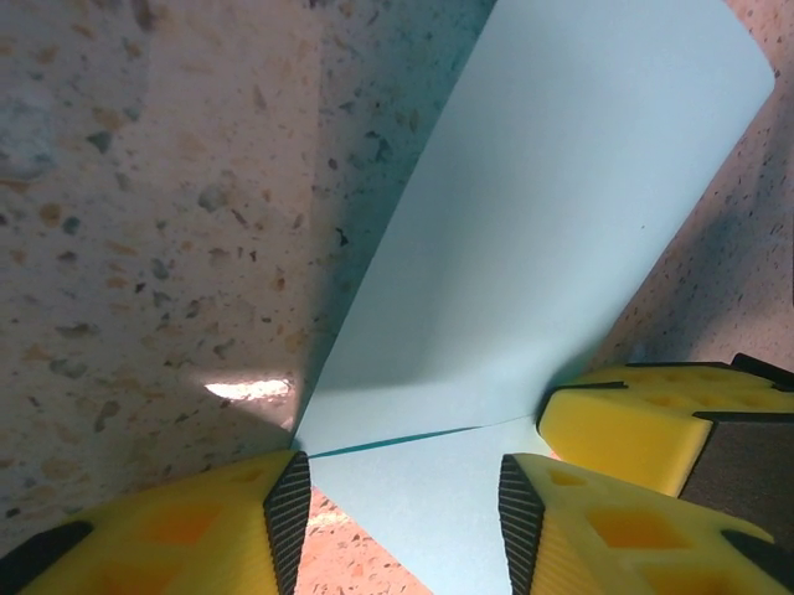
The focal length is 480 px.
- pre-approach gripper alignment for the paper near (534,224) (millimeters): 28 to the right, 38 up
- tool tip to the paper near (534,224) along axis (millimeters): 36
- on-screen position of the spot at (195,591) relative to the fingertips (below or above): below
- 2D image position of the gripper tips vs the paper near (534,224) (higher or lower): lower
